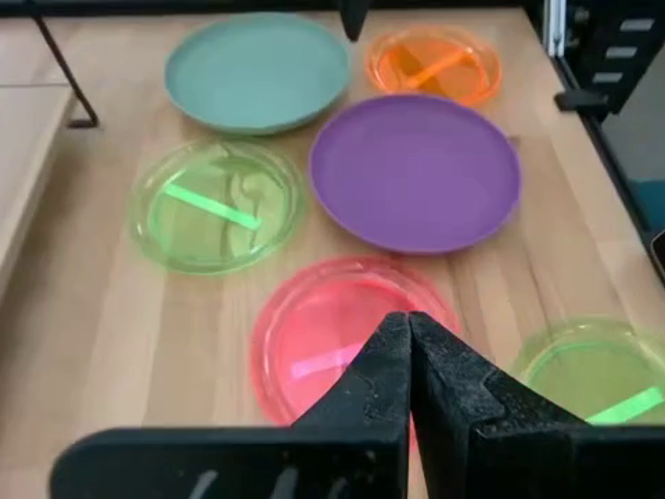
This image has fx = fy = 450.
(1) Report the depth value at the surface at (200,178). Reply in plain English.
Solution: Close to 43.6 cm.
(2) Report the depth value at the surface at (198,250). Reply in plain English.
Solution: Close to 39.1 cm.
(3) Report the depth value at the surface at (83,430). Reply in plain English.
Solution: Close to 31.3 cm.
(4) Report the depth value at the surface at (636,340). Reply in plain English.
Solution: Close to 33.0 cm.
